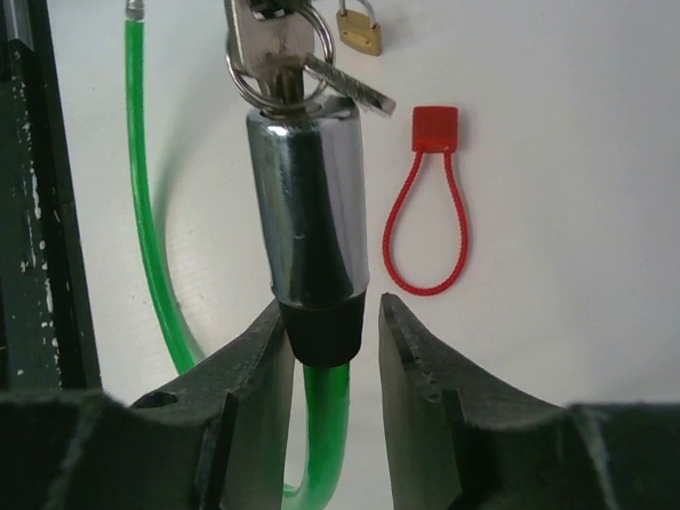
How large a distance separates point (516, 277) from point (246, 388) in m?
0.301

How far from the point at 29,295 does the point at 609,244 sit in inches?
17.30

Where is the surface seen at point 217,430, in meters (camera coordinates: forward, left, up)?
(0.051, 0.013, -0.018)

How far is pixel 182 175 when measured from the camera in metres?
0.398

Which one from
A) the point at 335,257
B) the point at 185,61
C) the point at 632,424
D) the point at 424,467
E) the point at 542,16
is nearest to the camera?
the point at 632,424

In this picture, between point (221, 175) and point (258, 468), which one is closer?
point (258, 468)

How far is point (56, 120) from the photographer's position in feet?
1.410

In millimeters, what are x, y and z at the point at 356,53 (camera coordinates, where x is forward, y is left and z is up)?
(405, -13, 167)

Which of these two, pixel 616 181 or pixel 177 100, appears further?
pixel 177 100

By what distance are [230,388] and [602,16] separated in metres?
0.435

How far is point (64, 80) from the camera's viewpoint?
43.6 centimetres

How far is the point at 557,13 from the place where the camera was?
391 millimetres

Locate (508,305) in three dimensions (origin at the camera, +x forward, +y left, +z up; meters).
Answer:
(0.343, -0.117, -0.035)

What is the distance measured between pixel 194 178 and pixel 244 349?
1.060 ft

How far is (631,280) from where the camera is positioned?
33.6cm

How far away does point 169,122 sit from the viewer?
41.2 centimetres

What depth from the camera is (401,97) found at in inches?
15.36

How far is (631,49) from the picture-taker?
37.5cm

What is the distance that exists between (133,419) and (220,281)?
343 mm

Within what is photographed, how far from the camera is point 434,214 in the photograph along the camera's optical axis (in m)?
0.364

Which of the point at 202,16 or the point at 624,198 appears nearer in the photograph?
the point at 624,198

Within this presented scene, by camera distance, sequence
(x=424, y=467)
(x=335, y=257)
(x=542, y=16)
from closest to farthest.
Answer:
(x=424, y=467) → (x=335, y=257) → (x=542, y=16)
